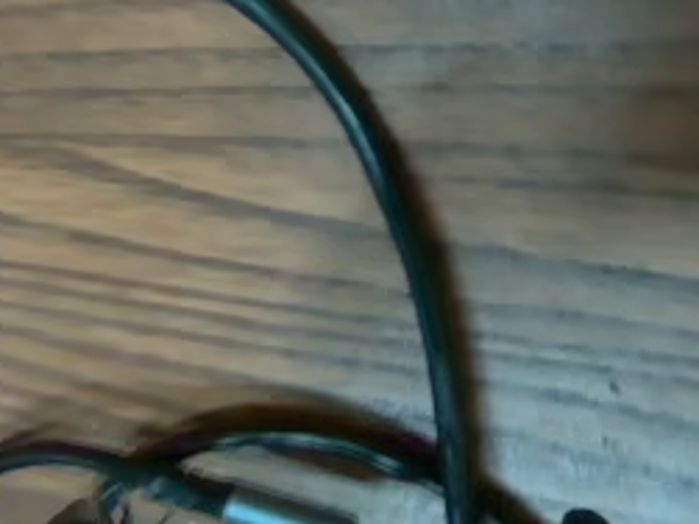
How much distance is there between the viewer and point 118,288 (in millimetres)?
160

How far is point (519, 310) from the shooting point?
0.137 metres

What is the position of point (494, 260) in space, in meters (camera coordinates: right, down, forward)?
(0.022, 0.000, 0.135)

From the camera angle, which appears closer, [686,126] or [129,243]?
[686,126]

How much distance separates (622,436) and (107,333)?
0.090 meters

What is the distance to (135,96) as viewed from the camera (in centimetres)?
14.5

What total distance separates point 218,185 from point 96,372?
0.155 feet

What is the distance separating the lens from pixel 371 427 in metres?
0.153

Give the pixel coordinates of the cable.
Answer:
(430,366)

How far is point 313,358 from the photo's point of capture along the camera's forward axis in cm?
15.2

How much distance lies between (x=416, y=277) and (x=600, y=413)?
3.5cm

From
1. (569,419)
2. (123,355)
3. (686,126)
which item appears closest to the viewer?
(686,126)

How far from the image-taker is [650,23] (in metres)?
0.117

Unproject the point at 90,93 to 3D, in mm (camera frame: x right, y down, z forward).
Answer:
(-43, -28, 147)

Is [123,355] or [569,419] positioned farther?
[123,355]

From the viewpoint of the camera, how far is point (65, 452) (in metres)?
0.176

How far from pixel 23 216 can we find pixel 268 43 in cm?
5.8

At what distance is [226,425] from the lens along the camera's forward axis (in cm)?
16.2
